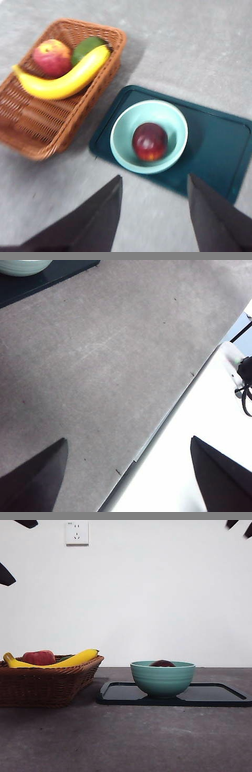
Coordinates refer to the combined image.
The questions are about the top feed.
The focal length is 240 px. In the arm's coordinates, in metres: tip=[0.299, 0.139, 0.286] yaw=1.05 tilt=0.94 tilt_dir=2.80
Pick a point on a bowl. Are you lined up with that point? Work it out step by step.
Bowl: at (121, 137)
Spot straight below the gripper: (195, 238)
Gap right in the image ≈ -0.104 m
Gap up in the image ≈ 0.145 m
Image right, in the arm's axes = (cos(yaw), sin(yaw)) = (cos(1.05), sin(1.05)) = (0.498, 0.867)
Image up, in the arm's axes = (-sin(yaw), cos(yaw)) = (-0.867, 0.498)
Move = gap right × image right + gap up × image up = -0.104 × (0.498, 0.867) + 0.145 × (-0.867, 0.498) = (-0.178, -0.018) m
Goal = tip + move = (0.299, 0.139) + (-0.178, -0.018) = (0.121, 0.121) m
Length of the move = √((-0.178)² + (-0.018)²) = 0.179 m
Lined up (within 0.02 m)? 0.179 ≥ 0.02, so no
